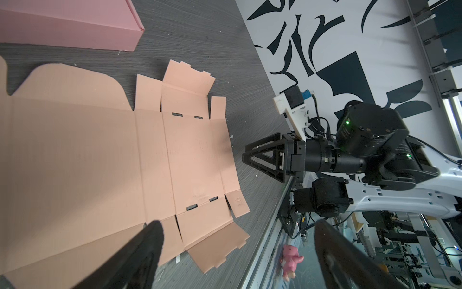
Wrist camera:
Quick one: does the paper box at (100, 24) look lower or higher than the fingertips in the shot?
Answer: higher
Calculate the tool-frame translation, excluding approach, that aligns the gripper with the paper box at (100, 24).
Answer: 156 mm to the left and 113 mm up
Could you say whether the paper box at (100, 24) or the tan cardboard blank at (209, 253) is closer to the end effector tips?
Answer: the tan cardboard blank
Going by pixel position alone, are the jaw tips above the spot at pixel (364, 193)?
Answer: no
